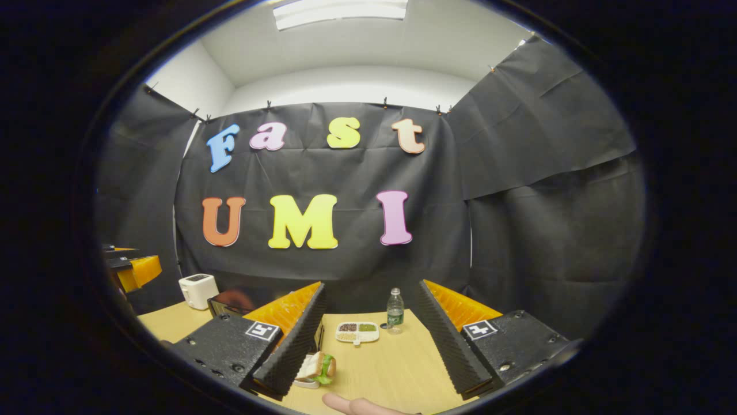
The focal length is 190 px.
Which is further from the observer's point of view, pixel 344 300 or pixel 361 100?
pixel 361 100

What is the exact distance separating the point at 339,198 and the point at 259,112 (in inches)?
35.98

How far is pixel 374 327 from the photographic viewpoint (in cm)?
59.9

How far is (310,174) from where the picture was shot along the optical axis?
0.951m

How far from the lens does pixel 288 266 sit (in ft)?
2.720

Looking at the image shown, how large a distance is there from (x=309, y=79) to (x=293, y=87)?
0.584 ft

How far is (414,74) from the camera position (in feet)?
4.174

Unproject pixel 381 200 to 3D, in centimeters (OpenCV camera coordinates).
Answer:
(6.2, -6.3, 96.9)

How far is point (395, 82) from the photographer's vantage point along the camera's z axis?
1241 mm

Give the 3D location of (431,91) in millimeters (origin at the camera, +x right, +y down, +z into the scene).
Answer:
(545, -1192, 1244)

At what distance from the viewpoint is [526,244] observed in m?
0.553

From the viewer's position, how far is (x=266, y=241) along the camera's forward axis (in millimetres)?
832

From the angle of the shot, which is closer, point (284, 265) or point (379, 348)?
point (379, 348)

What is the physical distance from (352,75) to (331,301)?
195.3cm

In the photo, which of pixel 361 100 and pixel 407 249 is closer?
pixel 407 249

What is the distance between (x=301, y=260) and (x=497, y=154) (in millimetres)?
1147

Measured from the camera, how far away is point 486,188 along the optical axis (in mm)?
817

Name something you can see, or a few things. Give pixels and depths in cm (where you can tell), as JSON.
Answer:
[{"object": "green-labelled bottle", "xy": [395, 311], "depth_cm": 55.2}, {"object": "oven", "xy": [221, 304]}, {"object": "sandwich", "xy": [320, 366]}]
